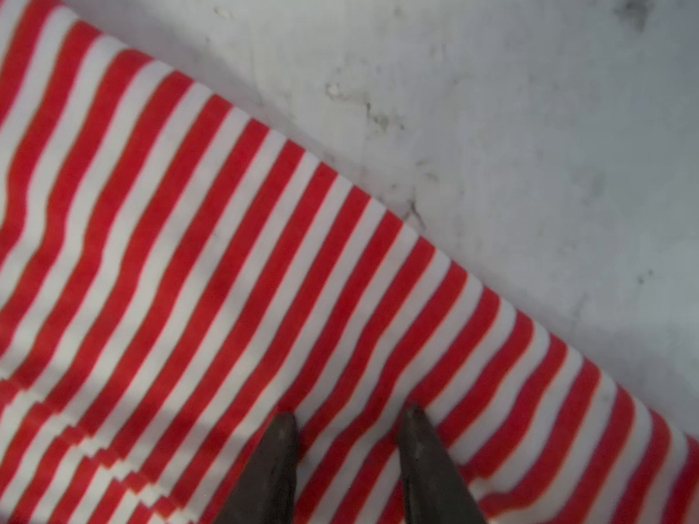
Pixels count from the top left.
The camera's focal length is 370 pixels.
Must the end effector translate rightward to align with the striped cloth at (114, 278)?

No

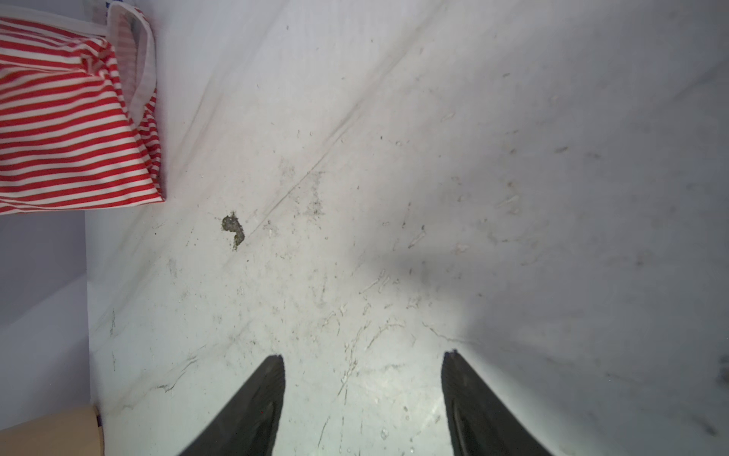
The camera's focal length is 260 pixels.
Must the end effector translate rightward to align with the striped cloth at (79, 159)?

No

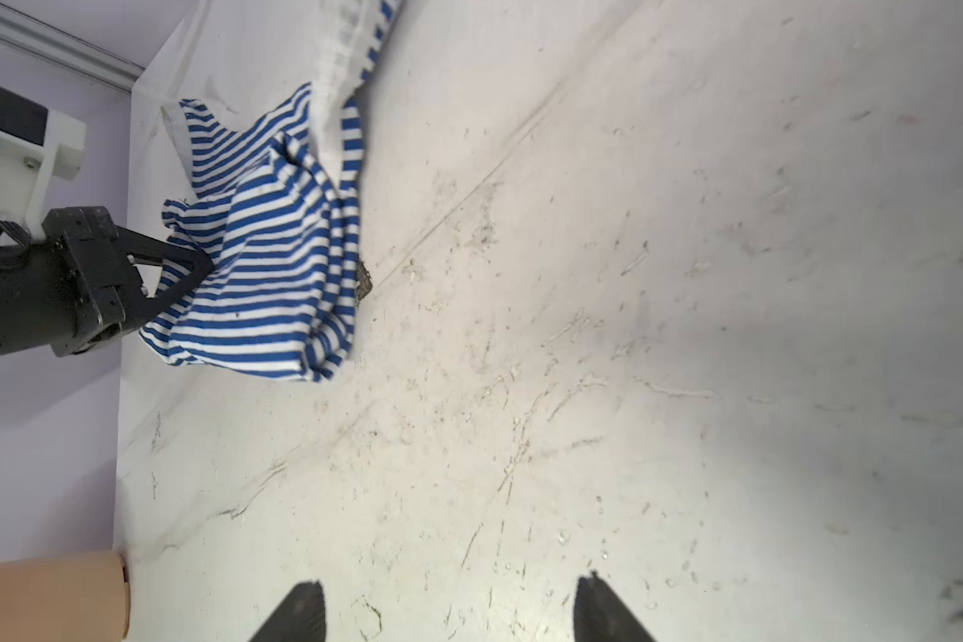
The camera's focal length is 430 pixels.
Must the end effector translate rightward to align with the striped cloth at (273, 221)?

No

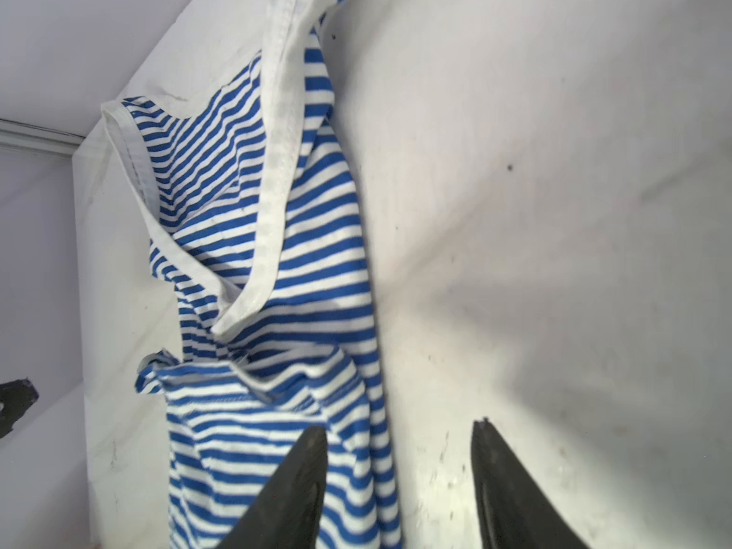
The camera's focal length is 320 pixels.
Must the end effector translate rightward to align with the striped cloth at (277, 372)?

No

